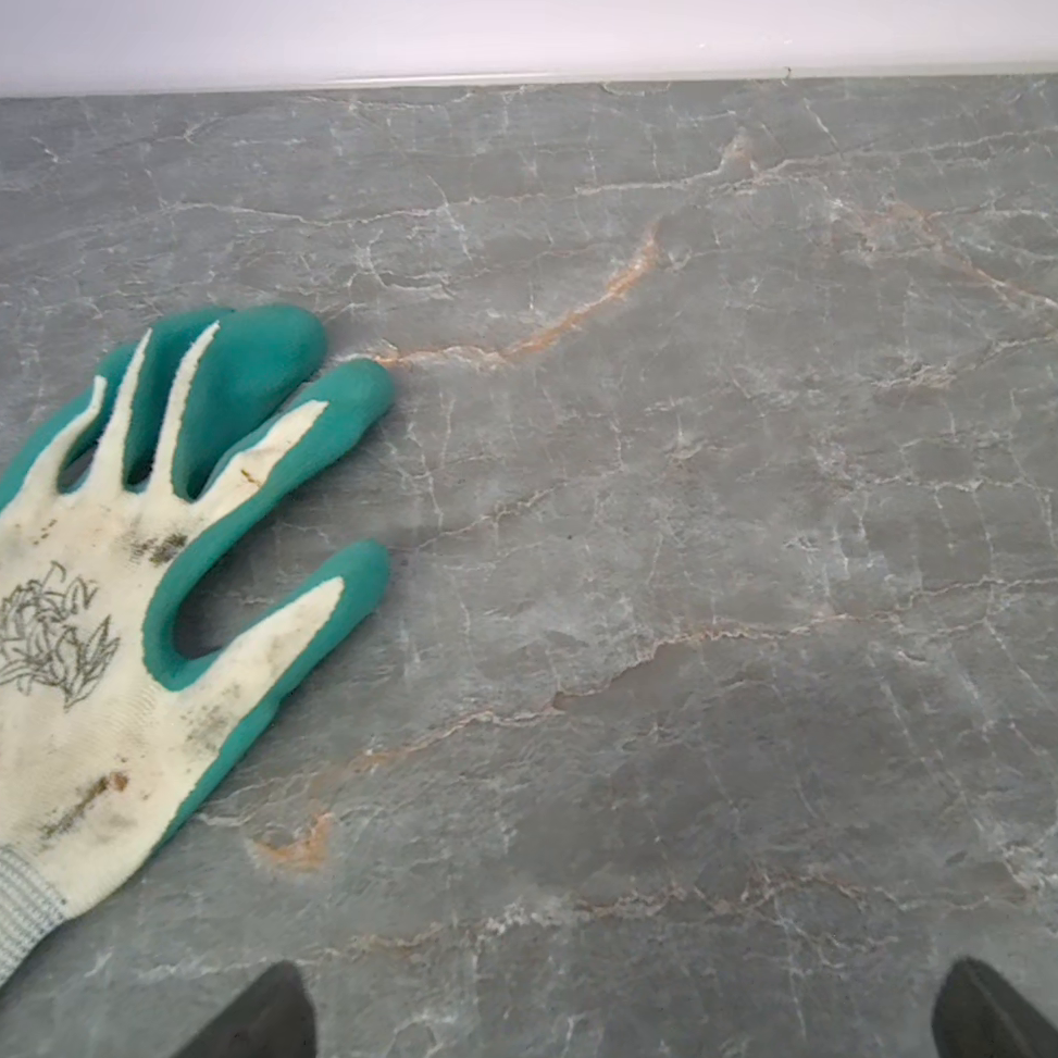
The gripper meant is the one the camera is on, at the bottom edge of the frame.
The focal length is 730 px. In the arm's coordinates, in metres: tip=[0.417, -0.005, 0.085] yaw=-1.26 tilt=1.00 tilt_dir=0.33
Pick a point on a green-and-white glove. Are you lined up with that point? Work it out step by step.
Green-and-white glove: pixel (57, 638)
Spot straight below the gripper: (634, 1033)
Offset right in the image ≈ -0.144 m
Offset up in the image ≈ 0.078 m
Image right, in the arm's axes = (cos(yaw), sin(yaw)) = (cos(-1.26), sin(-1.26)) = (0.306, -0.952)
Image up, in the arm's axes = (-sin(yaw), cos(yaw)) = (0.952, 0.306)
Move = offset right × image right + offset up × image up = -0.144 × (0.306, -0.952) + 0.078 × (0.952, 0.306) = (0.030, 0.161) m
Goal = tip + move = (0.417, -0.005) + (0.030, 0.161) = (0.447, 0.156) m
Length of the move = √(0.030² + 0.161²) = 0.164 m
Lined up (within 0.02 m)? 0.164 ≥ 0.02, so no
